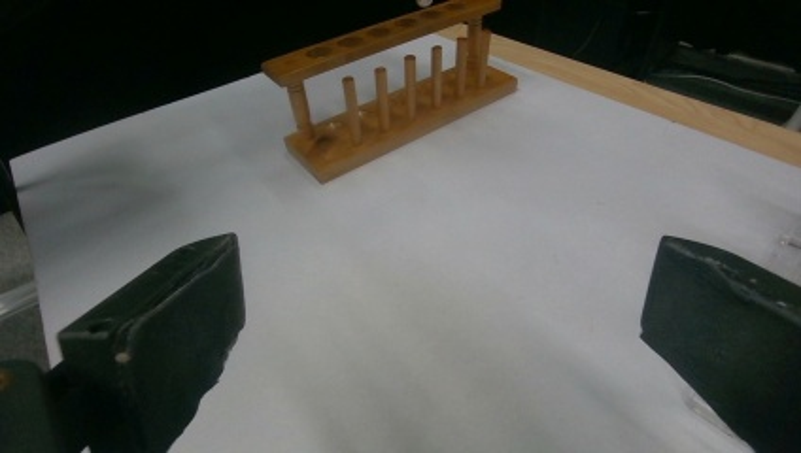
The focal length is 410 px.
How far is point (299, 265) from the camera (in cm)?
28.4
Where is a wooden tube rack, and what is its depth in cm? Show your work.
Pixel: (337, 144)
Edge pixels: (377, 24), (414, 139)
Size in pixels = √((414 - 377)² + (139 - 24)²) = 121 px
True size ≈ 10.5 cm
Distance = focal length · true size / size in pixels = 410 · 10.5 / 121 = 35.6 cm
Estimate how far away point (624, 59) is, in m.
1.506
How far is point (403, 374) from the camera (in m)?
0.224
